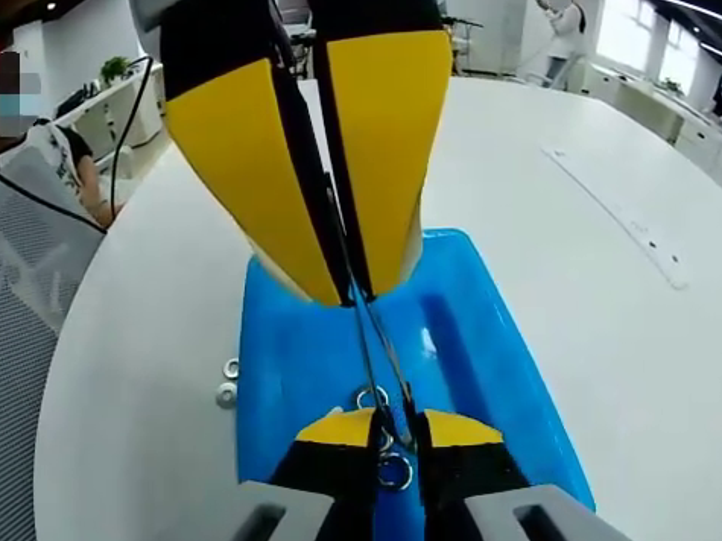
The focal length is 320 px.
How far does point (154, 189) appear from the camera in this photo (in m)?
0.346

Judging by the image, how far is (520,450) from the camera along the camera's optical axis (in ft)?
0.372

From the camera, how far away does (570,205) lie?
0.934 feet

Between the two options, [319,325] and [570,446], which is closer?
[570,446]

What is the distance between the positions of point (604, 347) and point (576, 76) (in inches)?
140.61

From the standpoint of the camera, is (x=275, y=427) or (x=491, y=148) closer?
(x=275, y=427)

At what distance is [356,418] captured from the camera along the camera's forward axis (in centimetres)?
9.6

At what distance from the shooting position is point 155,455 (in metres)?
0.135

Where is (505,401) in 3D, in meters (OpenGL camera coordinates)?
(0.065, -0.061, -0.128)

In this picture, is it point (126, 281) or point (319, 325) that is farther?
point (126, 281)

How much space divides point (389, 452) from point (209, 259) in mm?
201

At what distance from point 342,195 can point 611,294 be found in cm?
25.0

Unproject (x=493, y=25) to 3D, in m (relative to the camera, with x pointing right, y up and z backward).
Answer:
(1.629, 3.286, -3.085)

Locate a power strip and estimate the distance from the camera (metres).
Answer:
(619, 216), 0.272 metres

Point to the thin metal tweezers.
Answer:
[364, 329]

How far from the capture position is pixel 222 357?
0.183 meters

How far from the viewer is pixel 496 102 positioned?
0.551m

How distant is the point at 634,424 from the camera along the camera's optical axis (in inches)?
4.98
